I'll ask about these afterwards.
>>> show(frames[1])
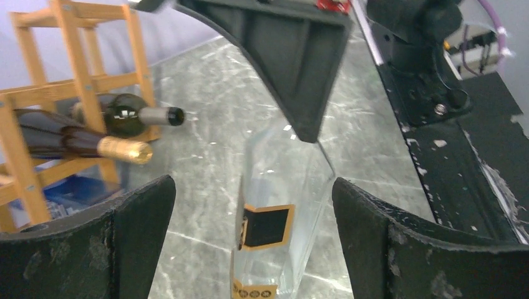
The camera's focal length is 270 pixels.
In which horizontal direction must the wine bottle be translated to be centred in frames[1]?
right
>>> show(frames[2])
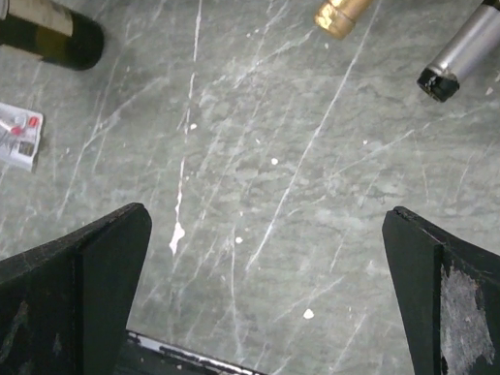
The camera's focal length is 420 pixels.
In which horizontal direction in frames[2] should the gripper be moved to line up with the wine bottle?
right
